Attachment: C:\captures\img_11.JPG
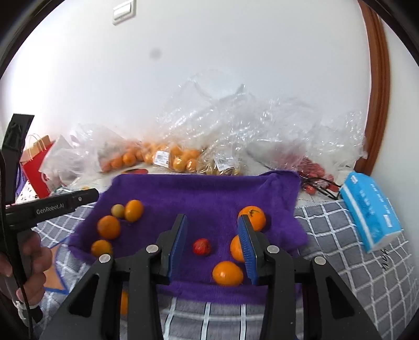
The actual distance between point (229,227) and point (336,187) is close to 27 centimetres.
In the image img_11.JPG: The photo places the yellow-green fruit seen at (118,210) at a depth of 25 centimetres.
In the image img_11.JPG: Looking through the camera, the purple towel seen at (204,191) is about 31 centimetres away.
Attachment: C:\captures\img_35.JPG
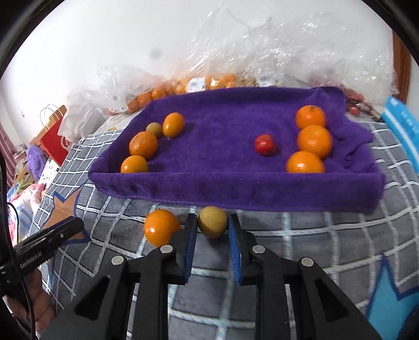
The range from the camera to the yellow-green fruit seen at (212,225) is 11 centimetres.
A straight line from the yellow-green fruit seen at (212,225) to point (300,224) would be 8 centimetres long.
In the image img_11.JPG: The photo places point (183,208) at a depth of 28 centimetres.
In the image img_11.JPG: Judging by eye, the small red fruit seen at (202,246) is 20 centimetres from the camera.
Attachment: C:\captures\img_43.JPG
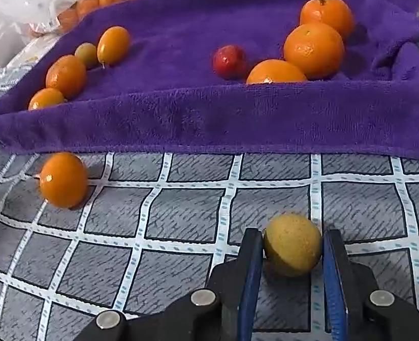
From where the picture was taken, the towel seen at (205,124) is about 17 centimetres away.
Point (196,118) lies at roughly 17 centimetres from the camera.
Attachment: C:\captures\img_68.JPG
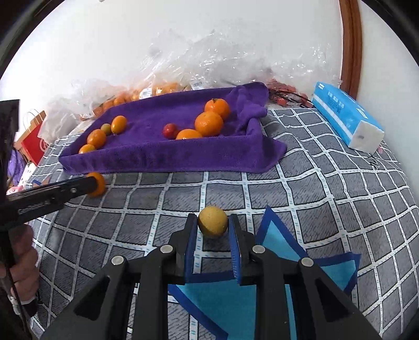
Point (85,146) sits 21 centimetres from the camera.
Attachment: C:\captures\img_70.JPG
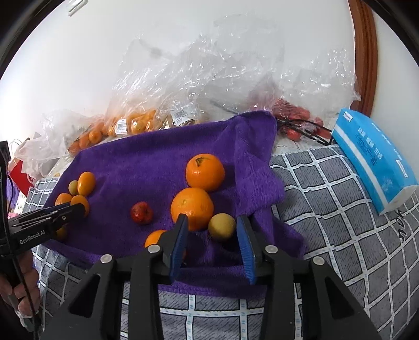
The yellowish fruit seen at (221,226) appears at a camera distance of 13 centimetres.
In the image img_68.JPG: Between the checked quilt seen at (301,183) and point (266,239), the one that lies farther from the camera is the checked quilt seen at (301,183).
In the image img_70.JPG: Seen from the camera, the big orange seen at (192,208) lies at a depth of 13 centimetres.
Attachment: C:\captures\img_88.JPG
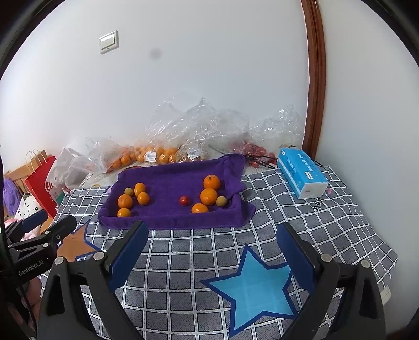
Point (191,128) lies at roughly 52 centimetres from the camera.
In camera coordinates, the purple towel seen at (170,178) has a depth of 47 centimetres.
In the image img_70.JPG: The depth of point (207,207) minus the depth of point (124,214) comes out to -4 centimetres.
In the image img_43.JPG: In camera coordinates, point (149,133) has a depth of 18 centimetres.
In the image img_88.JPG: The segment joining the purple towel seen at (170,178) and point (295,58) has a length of 65 centimetres.
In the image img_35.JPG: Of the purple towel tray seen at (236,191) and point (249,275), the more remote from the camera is the purple towel tray seen at (236,191).
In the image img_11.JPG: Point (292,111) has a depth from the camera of 20 centimetres.
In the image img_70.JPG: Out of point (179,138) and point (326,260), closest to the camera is point (326,260).
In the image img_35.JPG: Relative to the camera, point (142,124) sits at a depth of 25 centimetres.
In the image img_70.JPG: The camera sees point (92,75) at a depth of 30 centimetres.
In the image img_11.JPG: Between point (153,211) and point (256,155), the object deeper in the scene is point (256,155).
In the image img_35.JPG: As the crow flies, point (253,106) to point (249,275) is 26 centimetres.
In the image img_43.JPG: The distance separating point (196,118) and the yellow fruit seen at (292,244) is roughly 9 centimetres.
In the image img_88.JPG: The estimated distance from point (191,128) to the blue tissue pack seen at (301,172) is 37 centimetres.
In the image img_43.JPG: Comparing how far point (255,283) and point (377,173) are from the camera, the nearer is point (255,283).
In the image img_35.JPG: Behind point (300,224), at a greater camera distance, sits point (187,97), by 15 centimetres.
